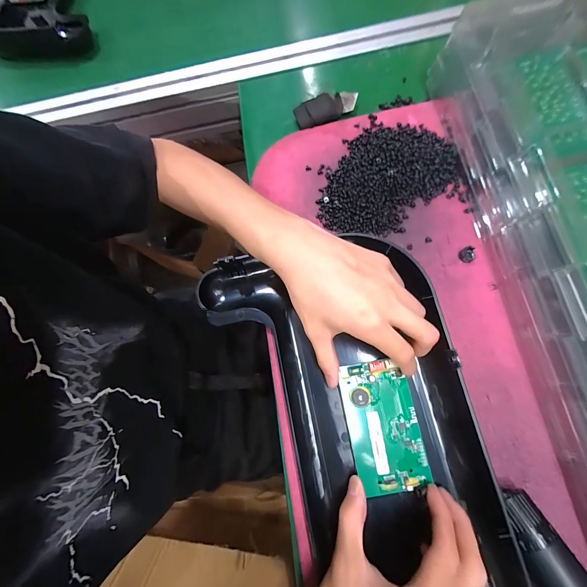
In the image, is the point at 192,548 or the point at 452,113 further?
the point at 192,548

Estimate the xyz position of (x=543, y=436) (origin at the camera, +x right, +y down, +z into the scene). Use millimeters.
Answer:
(216, 123, 251)

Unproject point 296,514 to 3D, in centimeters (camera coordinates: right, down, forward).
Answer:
(0.2, 19.2, 25.1)

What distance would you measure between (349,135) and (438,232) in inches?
5.70

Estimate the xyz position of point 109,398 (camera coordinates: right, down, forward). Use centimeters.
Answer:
(-18.8, 10.7, 28.8)

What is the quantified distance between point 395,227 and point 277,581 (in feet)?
1.592

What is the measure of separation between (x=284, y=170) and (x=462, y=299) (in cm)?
23.3

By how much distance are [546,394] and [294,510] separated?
0.788ft

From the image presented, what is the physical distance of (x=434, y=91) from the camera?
322mm

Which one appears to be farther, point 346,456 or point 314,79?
point 314,79

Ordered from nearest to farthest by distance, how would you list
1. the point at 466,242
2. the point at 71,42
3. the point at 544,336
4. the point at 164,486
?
1. the point at 544,336
2. the point at 466,242
3. the point at 164,486
4. the point at 71,42

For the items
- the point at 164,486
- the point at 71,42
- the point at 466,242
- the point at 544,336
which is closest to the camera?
the point at 544,336

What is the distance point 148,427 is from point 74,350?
0.129 metres

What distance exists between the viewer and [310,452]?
0.851ft

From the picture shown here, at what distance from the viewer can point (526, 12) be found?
258 mm

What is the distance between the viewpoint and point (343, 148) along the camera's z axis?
1.030ft

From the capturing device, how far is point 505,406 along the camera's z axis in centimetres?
25.7

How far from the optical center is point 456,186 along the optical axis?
29.8 centimetres

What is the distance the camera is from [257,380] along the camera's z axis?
49.7 centimetres

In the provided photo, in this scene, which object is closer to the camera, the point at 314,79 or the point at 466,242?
the point at 466,242

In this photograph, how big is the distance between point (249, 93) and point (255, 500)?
2.843 feet

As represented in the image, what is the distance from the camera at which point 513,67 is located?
25.6 cm

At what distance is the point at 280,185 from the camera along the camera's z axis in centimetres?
32.5
